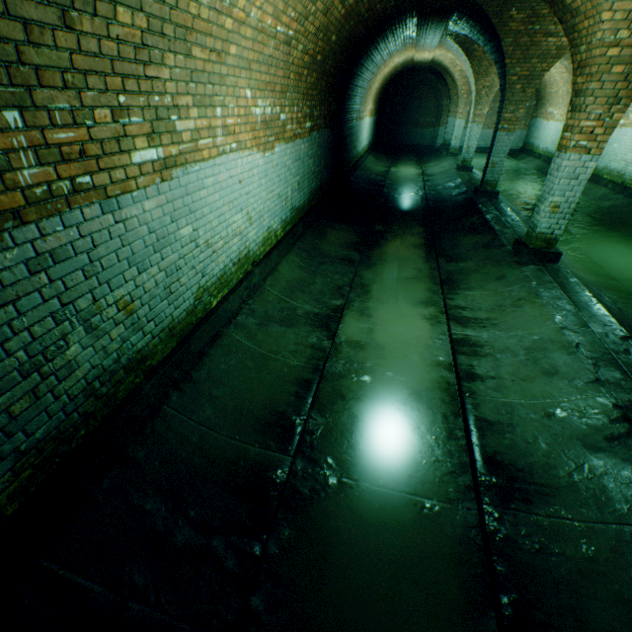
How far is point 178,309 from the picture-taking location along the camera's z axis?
131 inches

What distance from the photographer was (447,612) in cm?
216

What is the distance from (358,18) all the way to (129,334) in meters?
7.50

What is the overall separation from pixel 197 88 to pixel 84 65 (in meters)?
1.26

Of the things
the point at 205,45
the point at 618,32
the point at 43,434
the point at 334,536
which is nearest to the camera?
the point at 43,434

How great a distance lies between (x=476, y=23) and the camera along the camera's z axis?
7.95 meters

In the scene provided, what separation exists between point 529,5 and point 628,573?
9807mm

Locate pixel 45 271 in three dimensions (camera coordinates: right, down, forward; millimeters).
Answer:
(-1669, -278, 1953)

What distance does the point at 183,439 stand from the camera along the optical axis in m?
2.88

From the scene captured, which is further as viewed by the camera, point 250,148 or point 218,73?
point 250,148

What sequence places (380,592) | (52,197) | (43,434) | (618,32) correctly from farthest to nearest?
1. (618,32)
2. (380,592)
3. (43,434)
4. (52,197)

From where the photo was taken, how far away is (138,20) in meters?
2.16

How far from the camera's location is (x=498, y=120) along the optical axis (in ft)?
29.6

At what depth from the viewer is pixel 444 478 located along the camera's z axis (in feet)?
9.66

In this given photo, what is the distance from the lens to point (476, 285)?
5742 mm

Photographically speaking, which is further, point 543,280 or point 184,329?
point 543,280

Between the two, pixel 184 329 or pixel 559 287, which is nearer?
pixel 184 329

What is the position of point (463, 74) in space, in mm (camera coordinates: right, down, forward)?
(7278, -11903, 15578)

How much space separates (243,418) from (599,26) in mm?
6488

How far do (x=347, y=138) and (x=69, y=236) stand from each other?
11.3m

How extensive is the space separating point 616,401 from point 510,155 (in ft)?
76.7

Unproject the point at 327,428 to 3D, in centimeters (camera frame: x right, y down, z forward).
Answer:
(12, 120, 338)

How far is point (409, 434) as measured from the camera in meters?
3.34
